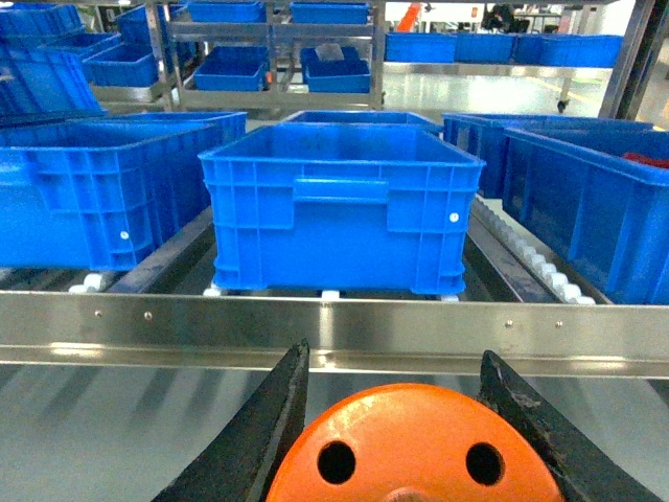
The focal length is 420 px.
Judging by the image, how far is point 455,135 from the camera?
1.153 m

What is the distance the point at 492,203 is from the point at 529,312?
2.071 ft

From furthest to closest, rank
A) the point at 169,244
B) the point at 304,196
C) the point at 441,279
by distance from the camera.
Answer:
the point at 169,244 > the point at 441,279 > the point at 304,196

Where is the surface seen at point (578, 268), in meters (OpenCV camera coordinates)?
(0.345, 0.013, 0.608)

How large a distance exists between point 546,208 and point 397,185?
0.386 metres

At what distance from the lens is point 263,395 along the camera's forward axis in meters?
0.076

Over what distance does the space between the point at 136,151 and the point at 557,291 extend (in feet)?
1.909

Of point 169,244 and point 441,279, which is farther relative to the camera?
point 169,244

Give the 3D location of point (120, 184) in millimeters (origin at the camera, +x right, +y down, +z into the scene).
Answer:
(-273, -92, 518)

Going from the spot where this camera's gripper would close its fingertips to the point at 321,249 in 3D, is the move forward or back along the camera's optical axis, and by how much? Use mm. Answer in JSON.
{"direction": "forward", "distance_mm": 396}

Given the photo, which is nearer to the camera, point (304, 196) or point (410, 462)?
point (410, 462)

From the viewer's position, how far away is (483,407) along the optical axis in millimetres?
78

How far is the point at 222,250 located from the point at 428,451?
0.468 m

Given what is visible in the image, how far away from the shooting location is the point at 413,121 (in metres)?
1.142

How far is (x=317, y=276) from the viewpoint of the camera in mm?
514

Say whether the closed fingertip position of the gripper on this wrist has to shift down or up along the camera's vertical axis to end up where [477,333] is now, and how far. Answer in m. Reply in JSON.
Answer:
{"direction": "down", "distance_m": 0.062}

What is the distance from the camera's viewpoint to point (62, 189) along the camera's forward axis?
1.692 feet

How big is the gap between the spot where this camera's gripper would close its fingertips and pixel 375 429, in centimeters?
3.5

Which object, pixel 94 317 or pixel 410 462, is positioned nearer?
pixel 410 462

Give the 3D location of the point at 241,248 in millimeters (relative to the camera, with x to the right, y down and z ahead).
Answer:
(-117, -13, 496)

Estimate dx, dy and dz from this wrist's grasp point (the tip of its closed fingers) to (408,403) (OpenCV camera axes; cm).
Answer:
(0.2, 0.1, -3.3)

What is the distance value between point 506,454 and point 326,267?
441 millimetres

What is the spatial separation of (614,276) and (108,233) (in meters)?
0.642

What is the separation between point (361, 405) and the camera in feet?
0.227

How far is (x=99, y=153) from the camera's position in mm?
495

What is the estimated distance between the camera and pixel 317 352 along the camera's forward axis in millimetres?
487

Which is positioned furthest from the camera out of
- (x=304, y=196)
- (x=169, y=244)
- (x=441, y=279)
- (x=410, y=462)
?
(x=169, y=244)
